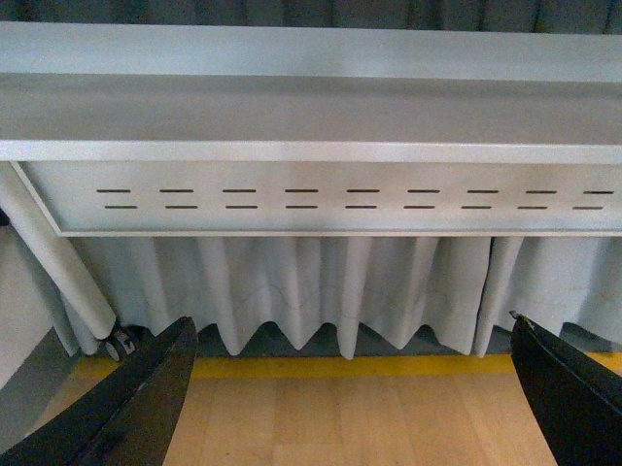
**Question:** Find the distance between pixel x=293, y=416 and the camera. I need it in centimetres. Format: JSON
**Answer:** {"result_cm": 70.5}

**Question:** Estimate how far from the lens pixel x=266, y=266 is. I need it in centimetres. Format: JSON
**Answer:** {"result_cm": 77.9}

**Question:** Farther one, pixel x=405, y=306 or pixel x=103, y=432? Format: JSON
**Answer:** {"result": "pixel x=405, y=306"}

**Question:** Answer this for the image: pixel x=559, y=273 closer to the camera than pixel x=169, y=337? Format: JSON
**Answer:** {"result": false}

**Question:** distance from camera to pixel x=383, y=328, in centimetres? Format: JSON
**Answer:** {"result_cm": 77.5}

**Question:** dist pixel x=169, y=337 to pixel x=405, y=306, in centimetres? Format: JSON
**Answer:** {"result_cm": 67.9}

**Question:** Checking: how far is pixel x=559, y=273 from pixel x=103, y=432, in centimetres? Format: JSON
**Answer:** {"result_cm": 84.5}

